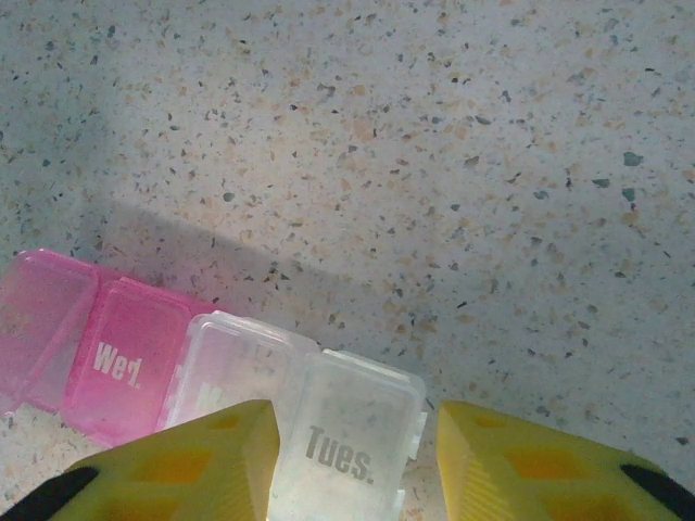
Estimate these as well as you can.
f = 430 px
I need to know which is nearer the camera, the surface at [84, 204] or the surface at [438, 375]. The surface at [438, 375], I think.
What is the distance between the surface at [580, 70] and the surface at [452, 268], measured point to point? 62 mm or so.
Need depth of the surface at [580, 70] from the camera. Estimated at 110 mm.
